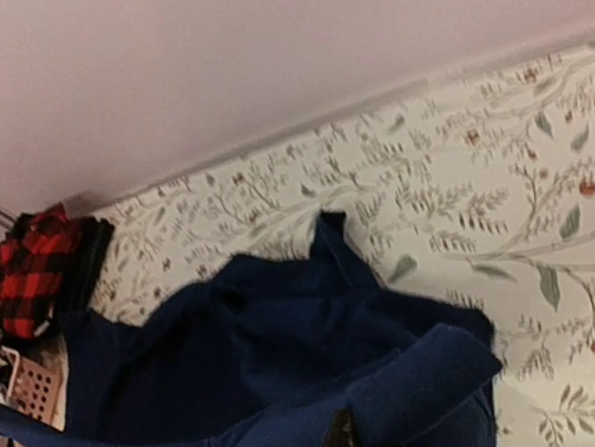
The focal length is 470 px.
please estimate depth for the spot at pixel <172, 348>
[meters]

About 0.512m

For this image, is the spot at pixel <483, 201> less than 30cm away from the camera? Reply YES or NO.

NO

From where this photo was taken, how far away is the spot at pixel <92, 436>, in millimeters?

About 525mm

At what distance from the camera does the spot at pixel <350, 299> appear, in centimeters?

About 38.4cm

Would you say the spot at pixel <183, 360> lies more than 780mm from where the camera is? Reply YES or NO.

NO

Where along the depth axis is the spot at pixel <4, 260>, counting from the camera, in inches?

About 29.8in

